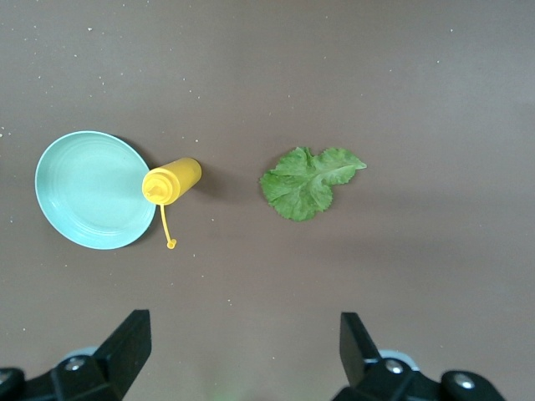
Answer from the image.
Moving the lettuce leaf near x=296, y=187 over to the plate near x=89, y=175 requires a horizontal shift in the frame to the left.
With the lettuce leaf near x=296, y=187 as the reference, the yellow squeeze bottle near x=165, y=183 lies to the left in the picture.
